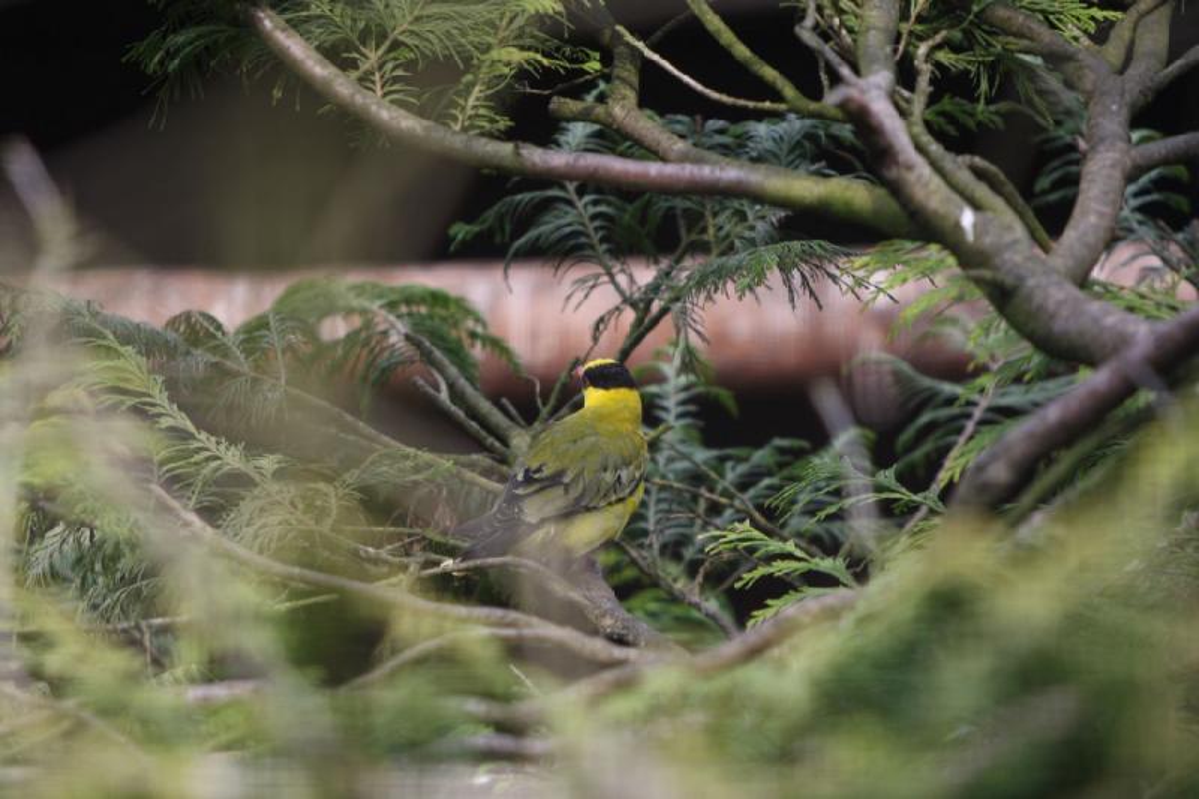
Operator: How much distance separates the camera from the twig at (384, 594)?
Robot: 146.5 centimetres.
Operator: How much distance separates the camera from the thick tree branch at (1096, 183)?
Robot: 166.9 centimetres.
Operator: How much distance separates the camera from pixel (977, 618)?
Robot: 136.2 centimetres.
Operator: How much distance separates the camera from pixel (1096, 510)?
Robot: 139.3 centimetres.
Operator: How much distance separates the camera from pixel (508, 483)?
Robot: 235.2 centimetres.
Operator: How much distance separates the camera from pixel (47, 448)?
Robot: 157.4 centimetres.
